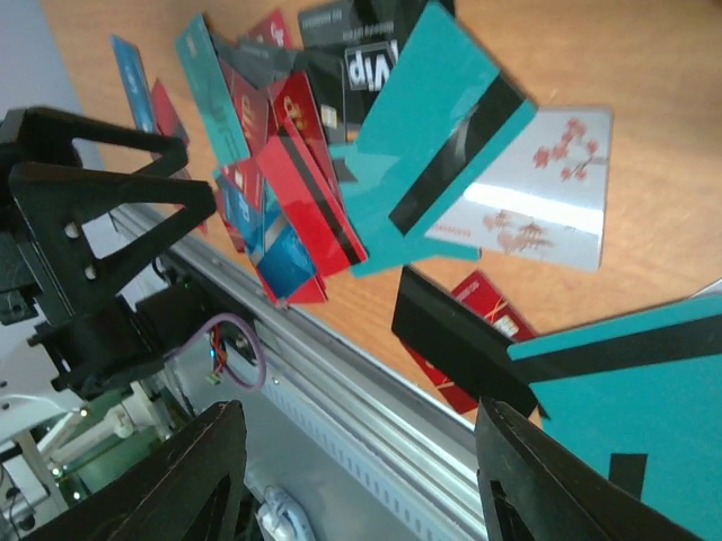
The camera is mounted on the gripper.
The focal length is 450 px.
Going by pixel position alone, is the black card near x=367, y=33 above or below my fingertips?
Above.
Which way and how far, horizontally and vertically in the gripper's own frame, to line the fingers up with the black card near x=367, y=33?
2 mm right / 79 mm up.
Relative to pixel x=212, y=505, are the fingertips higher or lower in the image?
Higher.
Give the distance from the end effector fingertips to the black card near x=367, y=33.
approx 149 mm
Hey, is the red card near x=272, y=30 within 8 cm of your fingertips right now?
No.
